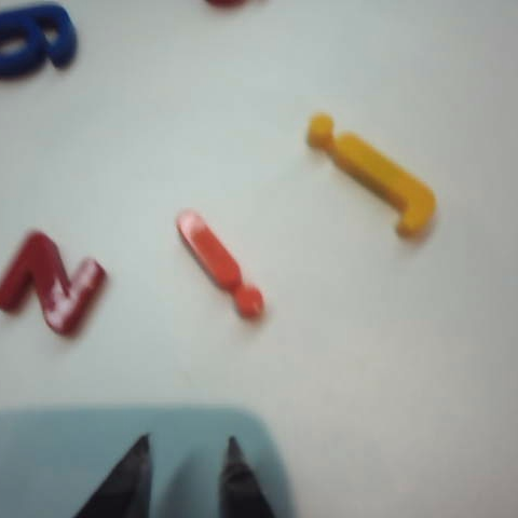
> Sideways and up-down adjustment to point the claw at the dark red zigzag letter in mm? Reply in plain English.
Depth aside, aligning with the dark red zigzag letter needs a move of 42 mm left and 17 mm up.
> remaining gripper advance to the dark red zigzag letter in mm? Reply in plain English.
Along the tool axis, the dark red zigzag letter sits beyond the tool tip by 45 mm.
